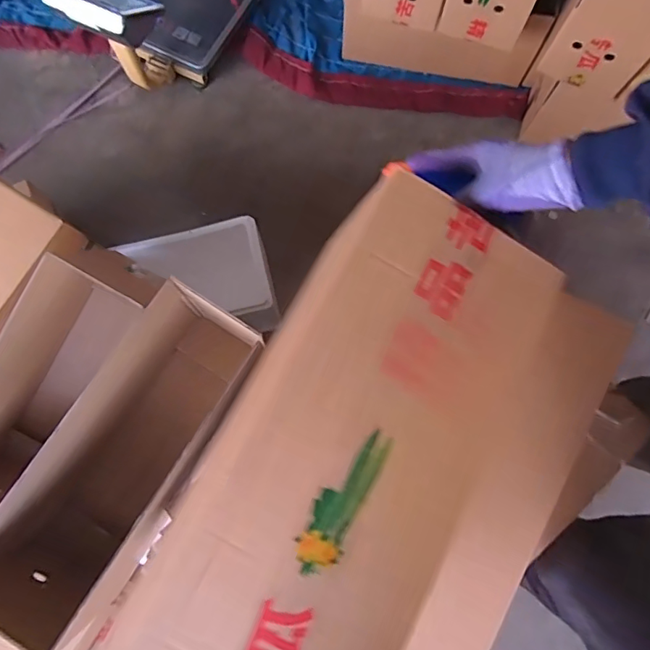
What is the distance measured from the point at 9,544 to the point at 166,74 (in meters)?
1.135

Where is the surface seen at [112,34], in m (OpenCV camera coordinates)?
(-0.450, -0.616, 1.028)

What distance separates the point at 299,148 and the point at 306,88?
16.8 cm

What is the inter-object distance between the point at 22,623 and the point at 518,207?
0.791 m

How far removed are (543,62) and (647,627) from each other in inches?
39.69

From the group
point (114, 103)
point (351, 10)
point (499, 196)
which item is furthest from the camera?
point (114, 103)

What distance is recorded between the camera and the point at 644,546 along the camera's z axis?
23.11 inches

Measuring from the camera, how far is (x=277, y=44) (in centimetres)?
135.7

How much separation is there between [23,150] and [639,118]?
1414mm

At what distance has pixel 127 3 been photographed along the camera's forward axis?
1074 mm

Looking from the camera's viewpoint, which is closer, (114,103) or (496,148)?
(496,148)

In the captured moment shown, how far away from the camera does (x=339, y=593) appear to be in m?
0.504

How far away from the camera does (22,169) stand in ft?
4.173

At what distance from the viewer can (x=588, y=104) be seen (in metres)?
1.086

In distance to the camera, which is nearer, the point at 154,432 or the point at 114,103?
the point at 154,432

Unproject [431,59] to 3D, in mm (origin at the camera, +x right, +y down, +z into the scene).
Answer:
(285, -714, 1330)

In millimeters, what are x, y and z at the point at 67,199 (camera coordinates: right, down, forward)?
(-660, -321, 1265)

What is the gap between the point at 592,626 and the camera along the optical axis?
2.031 feet

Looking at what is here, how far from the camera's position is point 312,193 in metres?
1.356

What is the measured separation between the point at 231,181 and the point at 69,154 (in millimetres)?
429

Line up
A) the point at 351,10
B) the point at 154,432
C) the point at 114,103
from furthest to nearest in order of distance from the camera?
the point at 114,103
the point at 351,10
the point at 154,432

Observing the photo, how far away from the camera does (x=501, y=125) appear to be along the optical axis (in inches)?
51.22

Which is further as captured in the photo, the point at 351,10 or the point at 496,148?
the point at 351,10
